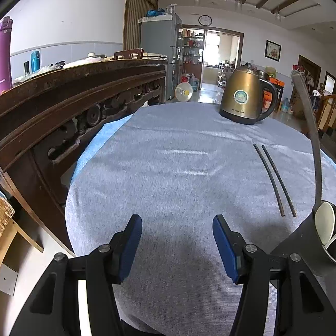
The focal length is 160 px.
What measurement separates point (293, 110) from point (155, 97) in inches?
186.34

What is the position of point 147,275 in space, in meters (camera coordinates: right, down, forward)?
(-0.025, 0.120, 0.149)

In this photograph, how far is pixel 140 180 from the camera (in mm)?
270

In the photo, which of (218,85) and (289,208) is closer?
(289,208)

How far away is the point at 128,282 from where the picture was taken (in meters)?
0.140

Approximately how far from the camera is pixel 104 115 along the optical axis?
0.434 m

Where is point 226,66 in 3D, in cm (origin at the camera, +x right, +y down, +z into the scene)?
(168.7, -308.5, 384.7)

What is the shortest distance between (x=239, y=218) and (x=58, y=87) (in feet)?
1.307

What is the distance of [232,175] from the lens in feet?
0.944

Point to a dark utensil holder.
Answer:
[305, 240]

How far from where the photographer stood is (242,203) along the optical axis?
0.772ft

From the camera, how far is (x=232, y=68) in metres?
3.774

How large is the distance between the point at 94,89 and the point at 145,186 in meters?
0.289

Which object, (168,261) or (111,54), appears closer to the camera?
(168,261)

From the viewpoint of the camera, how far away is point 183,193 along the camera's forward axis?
0.250 meters

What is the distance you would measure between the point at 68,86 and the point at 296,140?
0.744m

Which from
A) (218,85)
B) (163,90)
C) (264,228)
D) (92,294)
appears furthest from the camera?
(218,85)

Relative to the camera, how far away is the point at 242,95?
1.515ft
